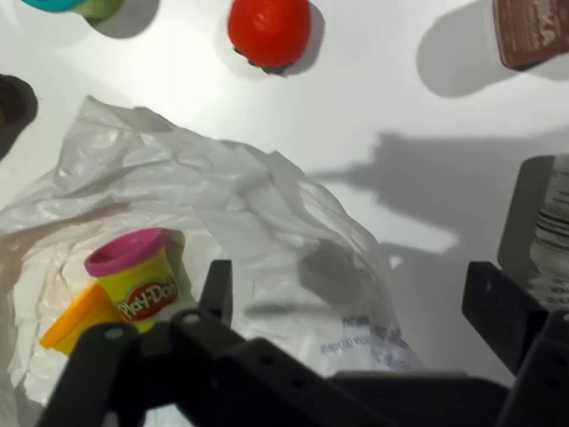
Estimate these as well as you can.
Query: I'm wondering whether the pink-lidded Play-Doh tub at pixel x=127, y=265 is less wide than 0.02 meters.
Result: No.
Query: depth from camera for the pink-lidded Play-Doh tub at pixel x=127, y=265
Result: 0.254 meters.
